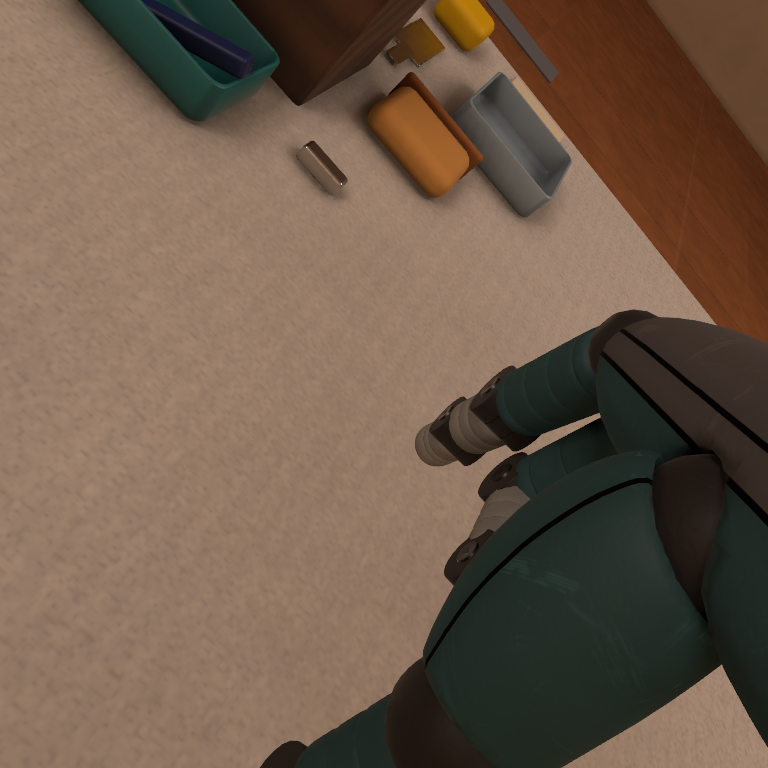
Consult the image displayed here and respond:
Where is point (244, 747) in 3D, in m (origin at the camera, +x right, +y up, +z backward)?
(-0.058, -0.152, -0.303)

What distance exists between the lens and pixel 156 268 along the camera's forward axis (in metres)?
0.382

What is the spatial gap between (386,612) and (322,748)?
0.295 m

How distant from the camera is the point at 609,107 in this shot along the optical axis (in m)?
3.837

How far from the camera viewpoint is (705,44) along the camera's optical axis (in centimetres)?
584.7

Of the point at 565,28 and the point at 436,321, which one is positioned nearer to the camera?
the point at 436,321

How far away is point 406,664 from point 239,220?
27.2 cm

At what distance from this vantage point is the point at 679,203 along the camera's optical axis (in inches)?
154.27

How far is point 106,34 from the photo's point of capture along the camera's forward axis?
43.4cm

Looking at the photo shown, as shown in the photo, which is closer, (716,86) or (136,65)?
(136,65)

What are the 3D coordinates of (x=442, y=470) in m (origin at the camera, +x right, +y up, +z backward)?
(0.037, -0.055, -0.463)

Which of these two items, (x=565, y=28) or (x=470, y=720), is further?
(x=565, y=28)

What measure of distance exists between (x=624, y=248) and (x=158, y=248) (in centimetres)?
62.0

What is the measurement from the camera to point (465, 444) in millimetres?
164

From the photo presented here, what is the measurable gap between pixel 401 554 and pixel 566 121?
3.260 metres

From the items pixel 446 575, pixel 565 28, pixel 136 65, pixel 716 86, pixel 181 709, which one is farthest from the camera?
pixel 716 86

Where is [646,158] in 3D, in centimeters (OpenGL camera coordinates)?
(140.6, 120.8, -387.7)

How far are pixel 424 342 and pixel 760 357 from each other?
425 mm

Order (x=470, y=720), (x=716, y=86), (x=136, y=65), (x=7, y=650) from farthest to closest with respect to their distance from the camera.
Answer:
(x=716, y=86)
(x=136, y=65)
(x=7, y=650)
(x=470, y=720)

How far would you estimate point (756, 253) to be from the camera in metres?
4.573

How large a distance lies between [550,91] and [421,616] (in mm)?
3358

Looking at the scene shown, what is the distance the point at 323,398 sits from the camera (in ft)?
1.382

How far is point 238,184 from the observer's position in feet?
1.488
